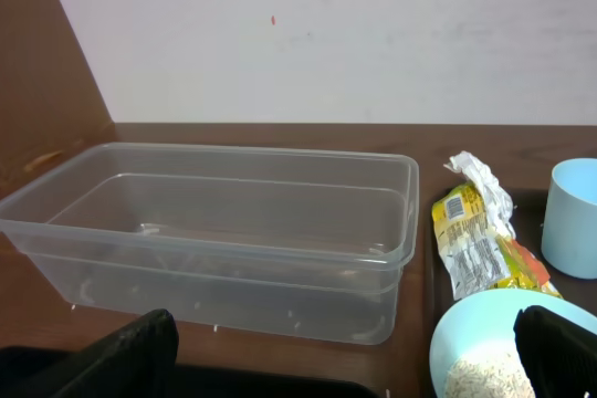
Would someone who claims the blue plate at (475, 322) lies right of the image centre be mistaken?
no
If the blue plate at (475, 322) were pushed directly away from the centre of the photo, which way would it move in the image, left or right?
right
